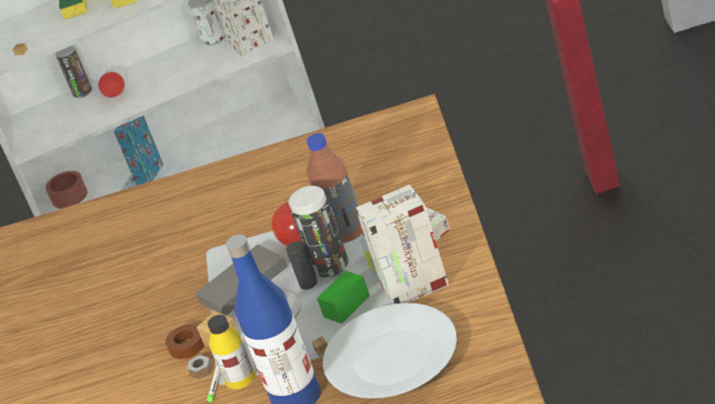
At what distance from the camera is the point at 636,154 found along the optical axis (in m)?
4.22

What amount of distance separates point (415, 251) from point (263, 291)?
0.984 ft

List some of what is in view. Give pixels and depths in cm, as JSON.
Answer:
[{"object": "plate", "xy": [389, 350], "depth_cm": 266.7}, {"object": "cylinder", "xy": [301, 265], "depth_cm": 281.0}]

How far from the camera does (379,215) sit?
2669 mm

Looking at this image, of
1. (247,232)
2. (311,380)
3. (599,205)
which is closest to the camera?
(311,380)

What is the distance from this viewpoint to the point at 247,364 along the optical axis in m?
2.68

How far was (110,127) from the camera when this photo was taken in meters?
4.43

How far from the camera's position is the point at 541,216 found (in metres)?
4.13

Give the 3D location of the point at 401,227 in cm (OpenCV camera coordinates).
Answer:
(6.6, 3.8, 267.1)

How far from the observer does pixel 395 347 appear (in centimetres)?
266.9

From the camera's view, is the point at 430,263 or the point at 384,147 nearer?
the point at 430,263

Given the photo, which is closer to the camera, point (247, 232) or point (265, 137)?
point (247, 232)

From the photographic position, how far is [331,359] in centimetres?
266.5

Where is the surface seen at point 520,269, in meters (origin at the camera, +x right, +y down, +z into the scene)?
(0.365, 0.152, 3.998)

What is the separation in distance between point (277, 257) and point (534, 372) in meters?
1.01

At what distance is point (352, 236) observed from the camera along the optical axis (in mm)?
2908

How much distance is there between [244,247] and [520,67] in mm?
2292

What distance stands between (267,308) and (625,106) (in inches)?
81.62
